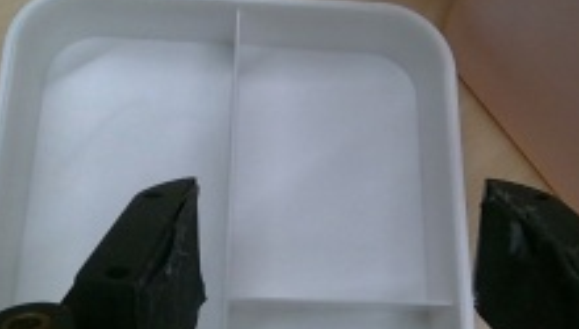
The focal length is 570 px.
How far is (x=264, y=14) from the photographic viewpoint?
8.90 inches

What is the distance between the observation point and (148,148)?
21.7cm

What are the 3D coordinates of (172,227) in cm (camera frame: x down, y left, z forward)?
(0.9, 1.7, 8.5)

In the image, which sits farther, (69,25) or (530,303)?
(69,25)

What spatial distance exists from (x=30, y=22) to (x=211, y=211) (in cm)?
9.4

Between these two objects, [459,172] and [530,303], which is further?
[459,172]

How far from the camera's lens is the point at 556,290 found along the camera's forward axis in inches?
3.05

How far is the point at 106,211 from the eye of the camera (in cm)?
20.7

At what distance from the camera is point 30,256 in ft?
0.656

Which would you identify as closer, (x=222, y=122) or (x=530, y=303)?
(x=530, y=303)

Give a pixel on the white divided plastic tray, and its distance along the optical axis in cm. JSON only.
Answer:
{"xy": [3, 77], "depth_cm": 19.4}

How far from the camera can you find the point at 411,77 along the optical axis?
0.780 ft

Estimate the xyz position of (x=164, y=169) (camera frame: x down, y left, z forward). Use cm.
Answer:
(0.2, 4.7, 21.5)

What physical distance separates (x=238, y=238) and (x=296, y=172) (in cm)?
3.4

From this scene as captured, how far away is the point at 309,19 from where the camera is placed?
0.754ft

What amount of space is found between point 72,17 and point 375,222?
14.0 cm

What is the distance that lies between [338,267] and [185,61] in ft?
0.331

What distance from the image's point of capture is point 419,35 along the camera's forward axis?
0.227m
